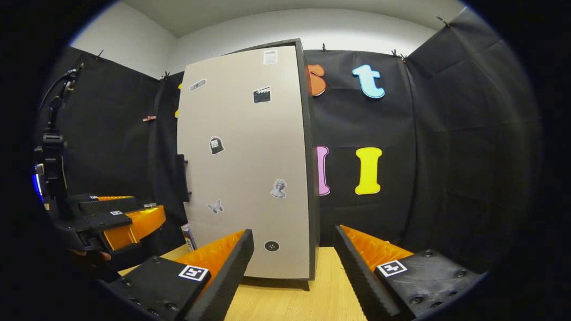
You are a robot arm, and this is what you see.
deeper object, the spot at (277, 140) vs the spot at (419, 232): spot at (419, 232)
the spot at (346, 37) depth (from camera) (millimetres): 785
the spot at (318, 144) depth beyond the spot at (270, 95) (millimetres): 462
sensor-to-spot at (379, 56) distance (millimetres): 718
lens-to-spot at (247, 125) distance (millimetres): 352
